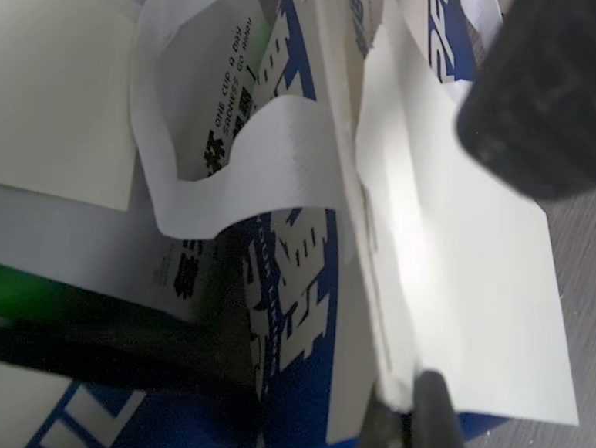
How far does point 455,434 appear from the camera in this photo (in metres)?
0.08

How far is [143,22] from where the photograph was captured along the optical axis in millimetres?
205

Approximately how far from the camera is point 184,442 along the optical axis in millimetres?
220

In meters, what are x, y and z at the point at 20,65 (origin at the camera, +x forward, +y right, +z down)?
(0.172, -0.083, -0.047)

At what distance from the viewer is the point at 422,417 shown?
0.278 ft

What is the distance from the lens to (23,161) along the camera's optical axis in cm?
17.6

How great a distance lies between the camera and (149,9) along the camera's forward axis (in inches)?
8.16

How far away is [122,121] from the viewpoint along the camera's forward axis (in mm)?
201

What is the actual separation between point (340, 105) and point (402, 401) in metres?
0.05

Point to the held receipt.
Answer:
(462, 243)

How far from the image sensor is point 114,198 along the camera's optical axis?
201 mm

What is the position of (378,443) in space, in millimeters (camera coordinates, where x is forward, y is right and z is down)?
(82, 13, 29)

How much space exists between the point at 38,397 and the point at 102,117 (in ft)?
0.27
